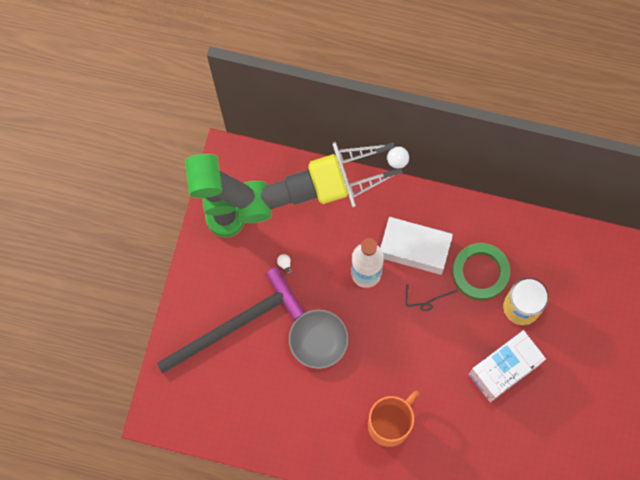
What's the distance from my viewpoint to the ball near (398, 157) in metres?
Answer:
2.37
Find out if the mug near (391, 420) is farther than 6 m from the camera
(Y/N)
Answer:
N
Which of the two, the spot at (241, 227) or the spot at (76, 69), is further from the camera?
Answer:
spot at (76, 69)
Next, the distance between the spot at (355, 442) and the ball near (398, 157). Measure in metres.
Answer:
0.57
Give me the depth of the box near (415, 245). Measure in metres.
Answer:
2.56
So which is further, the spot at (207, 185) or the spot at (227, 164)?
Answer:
spot at (227, 164)
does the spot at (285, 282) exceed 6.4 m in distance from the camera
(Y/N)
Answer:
N
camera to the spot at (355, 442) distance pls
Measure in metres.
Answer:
2.52
